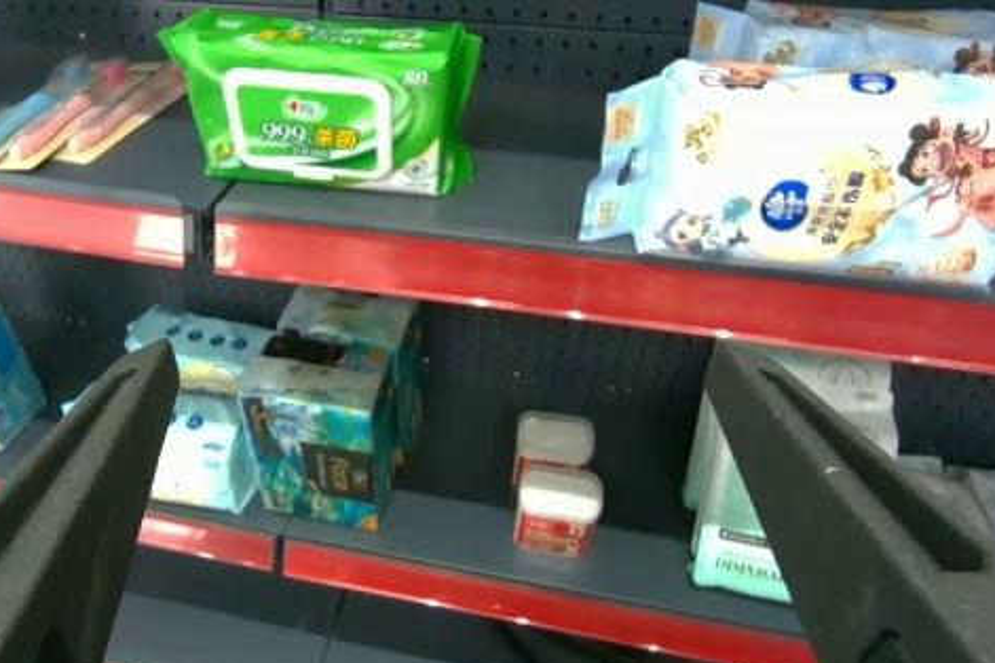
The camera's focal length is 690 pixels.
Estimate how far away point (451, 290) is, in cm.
46.2
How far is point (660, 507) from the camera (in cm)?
76.9
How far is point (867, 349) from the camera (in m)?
0.432
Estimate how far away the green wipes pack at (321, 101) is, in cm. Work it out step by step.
Physical size: about 18.6 cm
Endpoints: (189, 93), (464, 110)
Apparent size = sqrt((464 - 189)^2 + (110 - 93)^2) = 276 px
Distance from the camera = focal length * physical size / apparent size = 690 * 18.6 / 276 = 46.5 cm
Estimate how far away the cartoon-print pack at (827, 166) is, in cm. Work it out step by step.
Physical size: about 10.7 cm
Endpoints: (821, 266), (834, 73)
Apparent size = sqrt((834 - 821)^2 + (266 - 73)^2) = 193 px
Distance from the camera = focal length * physical size / apparent size = 690 * 10.7 / 193 = 38.3 cm
